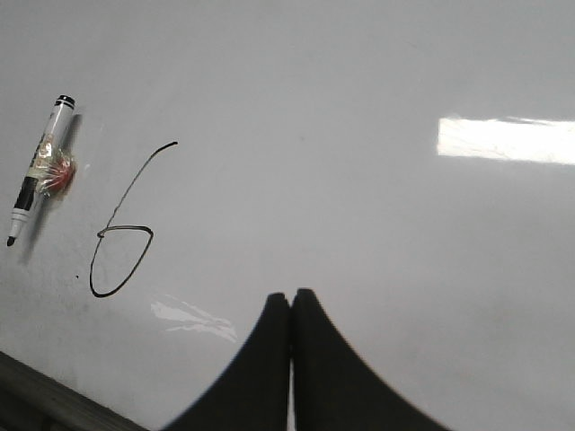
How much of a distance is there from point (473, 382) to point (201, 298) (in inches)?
6.68

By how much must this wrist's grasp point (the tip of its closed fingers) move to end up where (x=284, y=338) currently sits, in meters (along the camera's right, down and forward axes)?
(-0.002, -0.005, -0.028)

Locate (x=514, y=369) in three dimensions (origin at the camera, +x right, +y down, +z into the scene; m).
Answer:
(0.104, 0.076, 0.207)

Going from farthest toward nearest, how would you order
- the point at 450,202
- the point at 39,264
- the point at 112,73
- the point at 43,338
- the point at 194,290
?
the point at 112,73 → the point at 39,264 → the point at 43,338 → the point at 194,290 → the point at 450,202

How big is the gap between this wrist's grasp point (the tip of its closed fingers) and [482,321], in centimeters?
14.1

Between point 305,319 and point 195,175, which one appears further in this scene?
point 195,175

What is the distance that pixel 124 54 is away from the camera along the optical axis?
421mm

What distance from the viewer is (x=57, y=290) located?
355 millimetres

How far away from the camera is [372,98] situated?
0.947 feet

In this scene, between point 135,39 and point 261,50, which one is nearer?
point 261,50

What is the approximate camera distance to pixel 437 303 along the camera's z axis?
0.756 ft

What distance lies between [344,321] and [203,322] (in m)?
0.096

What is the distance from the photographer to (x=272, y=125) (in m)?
0.318

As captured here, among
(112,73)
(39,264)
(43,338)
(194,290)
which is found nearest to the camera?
(194,290)

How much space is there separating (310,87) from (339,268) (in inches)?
5.27

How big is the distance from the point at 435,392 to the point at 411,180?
11.4 centimetres

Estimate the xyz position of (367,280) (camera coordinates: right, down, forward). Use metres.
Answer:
(0.043, 0.042, 0.251)

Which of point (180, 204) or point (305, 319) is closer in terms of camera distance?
point (305, 319)

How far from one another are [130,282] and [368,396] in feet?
0.947

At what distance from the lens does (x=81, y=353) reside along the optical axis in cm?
32.3

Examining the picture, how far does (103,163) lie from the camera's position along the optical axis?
0.382 m

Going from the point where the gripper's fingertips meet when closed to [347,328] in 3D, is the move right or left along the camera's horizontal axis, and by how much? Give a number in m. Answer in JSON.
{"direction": "right", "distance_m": 0.031}

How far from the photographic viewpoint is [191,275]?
0.304 metres

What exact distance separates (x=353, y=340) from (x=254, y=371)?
0.578 ft

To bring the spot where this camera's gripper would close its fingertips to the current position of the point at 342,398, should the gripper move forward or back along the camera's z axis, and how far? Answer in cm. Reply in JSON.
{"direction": "back", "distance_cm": 4.9}

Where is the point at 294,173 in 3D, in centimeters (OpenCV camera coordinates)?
(0.2, -2.2, 29.6)

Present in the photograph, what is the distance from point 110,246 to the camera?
1.135ft
